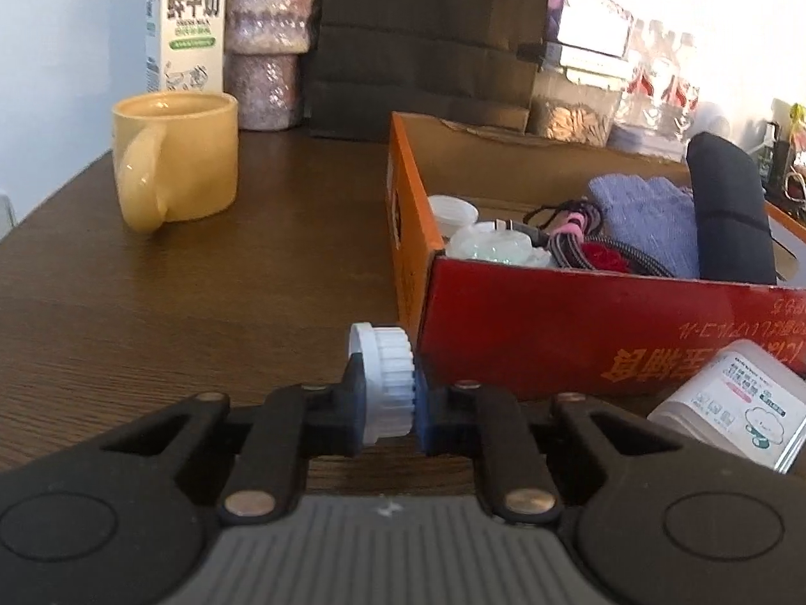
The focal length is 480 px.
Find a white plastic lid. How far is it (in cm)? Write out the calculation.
Location: (386, 349)
Edges: (376, 328), (393, 437)
Span in the image = sqrt((393 - 376)**2 + (437 - 328)**2) = 110 px
Real span ~ 3.0 cm
Depth = focal length * real span / span in the image = 480 * 3.0 / 110 = 13.1 cm
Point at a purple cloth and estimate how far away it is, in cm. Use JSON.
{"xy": [651, 216], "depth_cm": 27.9}
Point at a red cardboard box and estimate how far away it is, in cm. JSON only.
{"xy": [538, 332], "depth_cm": 17.8}
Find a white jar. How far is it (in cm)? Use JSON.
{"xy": [747, 404], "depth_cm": 14.4}
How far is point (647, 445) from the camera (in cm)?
7.4
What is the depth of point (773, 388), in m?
0.151
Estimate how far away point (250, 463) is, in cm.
6.7
